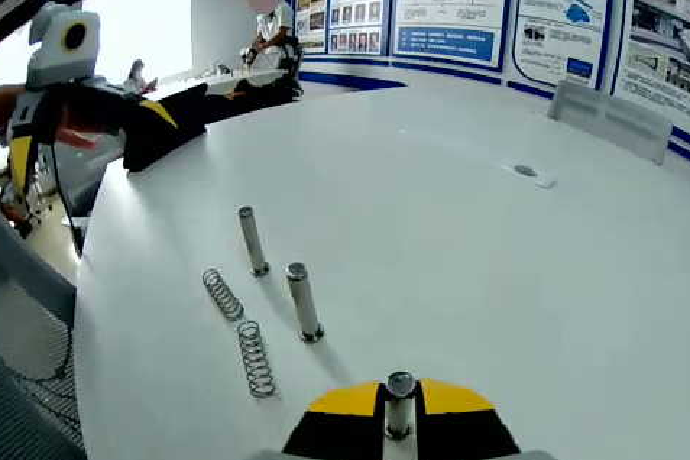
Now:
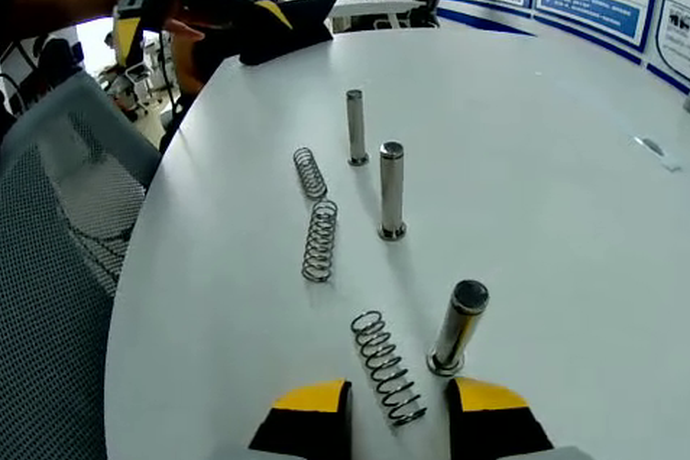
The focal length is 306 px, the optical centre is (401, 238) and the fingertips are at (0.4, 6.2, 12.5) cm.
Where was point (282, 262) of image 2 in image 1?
[223, 384]
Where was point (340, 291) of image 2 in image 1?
[285, 400]
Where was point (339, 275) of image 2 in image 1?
[280, 385]
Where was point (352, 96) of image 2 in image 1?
[244, 214]
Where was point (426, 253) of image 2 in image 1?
[346, 346]
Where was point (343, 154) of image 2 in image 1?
[245, 265]
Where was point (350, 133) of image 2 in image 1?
[248, 246]
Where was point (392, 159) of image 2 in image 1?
[299, 280]
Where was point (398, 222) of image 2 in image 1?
[315, 324]
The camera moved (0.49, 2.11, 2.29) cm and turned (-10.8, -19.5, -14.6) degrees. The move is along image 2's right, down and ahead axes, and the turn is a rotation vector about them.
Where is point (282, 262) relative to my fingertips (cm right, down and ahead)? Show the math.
Same point in image 1: (223, 384)
Lens distortion: too large to triangulate
Depth by eye ≈ 16.6 cm
Right of the camera ≈ -6.8 cm
Down from the camera ≈ 1.4 cm
Offset = (right, down, depth) - fingertips = (-6.8, 1.4, 16.6) - (0.4, 6.2, 12.5) = (-7.2, -4.8, 4.1) cm
If I closed now, would that point be between the fingertips? no
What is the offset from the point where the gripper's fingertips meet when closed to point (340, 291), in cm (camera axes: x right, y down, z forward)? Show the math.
Same point in image 1: (285, 400)
Lens distortion: too large to triangulate
Depth by eye ≈ 15.4 cm
Right of the camera ≈ -3.2 cm
Down from the camera ≈ 2.8 cm
Offset = (right, down, depth) - fingertips = (-3.2, 2.8, 15.4) - (0.4, 6.2, 12.5) = (-3.6, -3.4, 2.9) cm
If I closed now, would that point be between the fingertips? no
